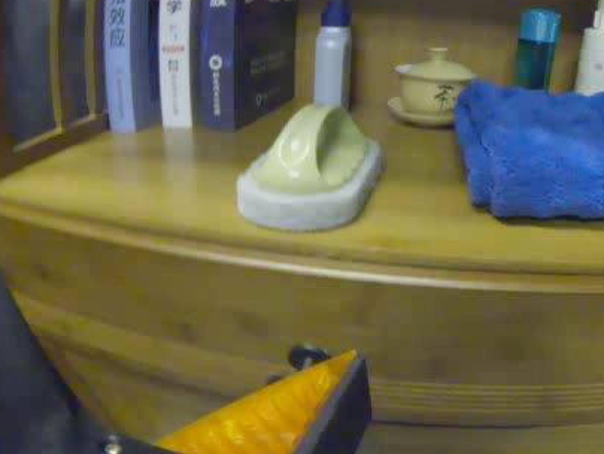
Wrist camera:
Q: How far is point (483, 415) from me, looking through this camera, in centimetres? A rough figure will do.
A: 29
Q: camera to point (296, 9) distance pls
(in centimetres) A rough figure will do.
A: 54
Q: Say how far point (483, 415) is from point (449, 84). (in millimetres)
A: 335
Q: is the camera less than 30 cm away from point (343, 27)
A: Nope
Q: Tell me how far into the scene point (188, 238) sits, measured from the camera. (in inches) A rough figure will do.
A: 11
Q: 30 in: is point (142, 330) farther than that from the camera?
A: Nope
